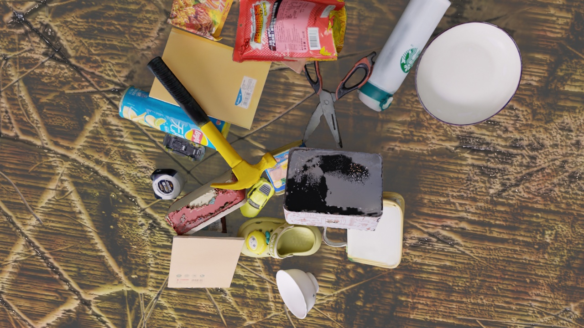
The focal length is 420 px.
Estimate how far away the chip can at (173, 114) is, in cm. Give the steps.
Opposite edges: (122, 95), (226, 136)
Physical size across the view ≈ 22.7 cm
Size in the image = √((226 - 122)² + (136 - 95)²) = 112 px
Distance from the camera = focal length × physical size / size in the image = 420 × 22.7 / 112 = 85.1 cm
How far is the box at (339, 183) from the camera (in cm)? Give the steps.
Opposite edges: (285, 188), (382, 188)
Physical size across the view ≈ 18.9 cm
Size in the image = 382 - 285 = 97 px
Distance from the camera = focal length × physical size / size in the image = 420 × 18.9 / 97 = 81.8 cm
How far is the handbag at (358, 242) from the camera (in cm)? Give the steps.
Opposite edges: (323, 230), (403, 230)
Physical size across the view ≈ 17.5 cm
Size in the image = 403 - 323 = 80 px
Distance from the camera = focal length × physical size / size in the image = 420 × 17.5 / 80 = 91.9 cm
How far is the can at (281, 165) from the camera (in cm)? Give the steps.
Opposite edges: (299, 140), (275, 194)
Physical size across the view ≈ 12.5 cm
Size in the image = √((299 - 275)² + (194 - 140)²) = 59 px
Distance from the camera = focal length × physical size / size in the image = 420 × 12.5 / 59 = 89.0 cm
